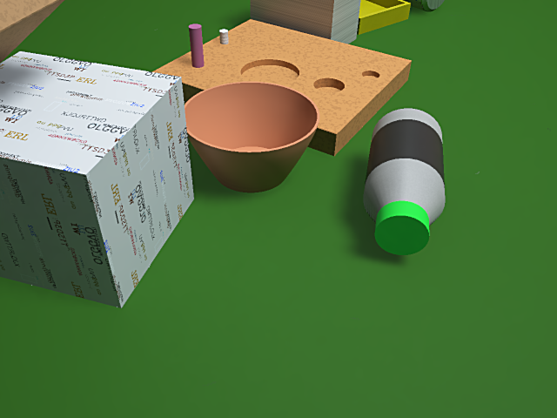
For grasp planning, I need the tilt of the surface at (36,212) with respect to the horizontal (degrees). approximately 90 deg
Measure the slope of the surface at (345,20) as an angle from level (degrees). approximately 90 deg
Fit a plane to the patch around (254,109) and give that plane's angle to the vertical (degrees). approximately 23 deg
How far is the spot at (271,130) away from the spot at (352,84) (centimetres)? approximately 9.8 cm
